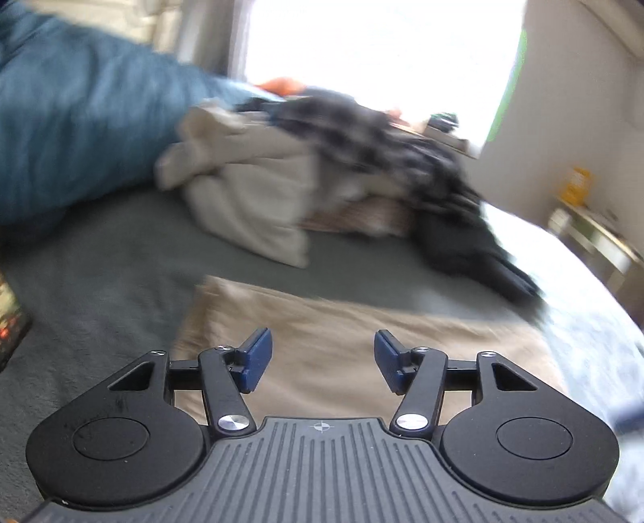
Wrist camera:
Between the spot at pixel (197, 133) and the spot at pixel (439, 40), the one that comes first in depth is the spot at pixel (197, 133).
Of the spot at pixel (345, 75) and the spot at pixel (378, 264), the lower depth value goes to the spot at pixel (378, 264).
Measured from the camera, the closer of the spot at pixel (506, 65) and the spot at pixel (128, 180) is the spot at pixel (128, 180).
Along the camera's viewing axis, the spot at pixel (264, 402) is 18.6cm out.
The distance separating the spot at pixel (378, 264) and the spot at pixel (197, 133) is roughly 33.8cm.
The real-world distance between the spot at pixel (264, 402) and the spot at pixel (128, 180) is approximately 38.5cm.
